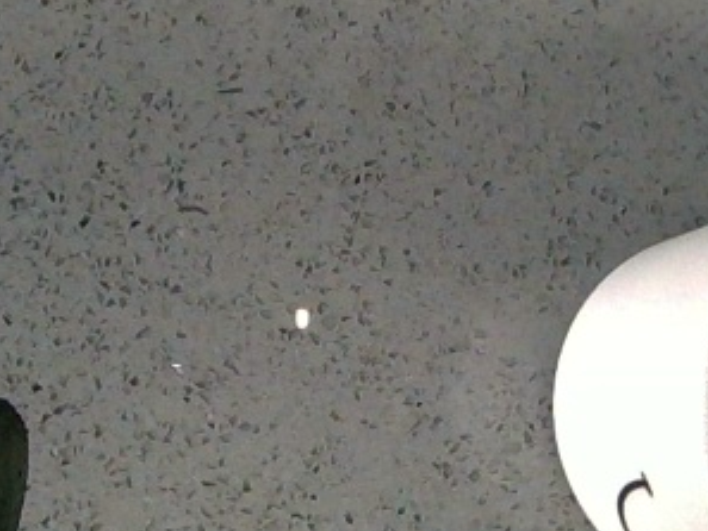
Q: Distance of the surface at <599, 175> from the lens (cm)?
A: 24.5 cm.
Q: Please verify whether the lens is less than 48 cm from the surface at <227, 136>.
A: Yes.
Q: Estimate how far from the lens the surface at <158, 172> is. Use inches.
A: 9.1 in.
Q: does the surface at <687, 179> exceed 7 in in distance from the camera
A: Yes.
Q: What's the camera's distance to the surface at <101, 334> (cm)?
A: 22.3 cm.
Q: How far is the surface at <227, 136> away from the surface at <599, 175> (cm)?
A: 9.5 cm.
